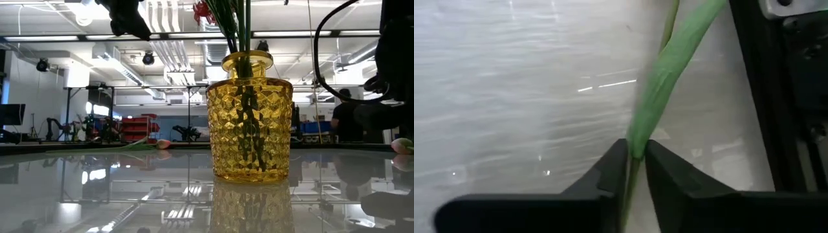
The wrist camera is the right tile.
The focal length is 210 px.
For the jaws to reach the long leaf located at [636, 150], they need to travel 0.003 meters left, 0.005 meters up and 0.008 meters back.
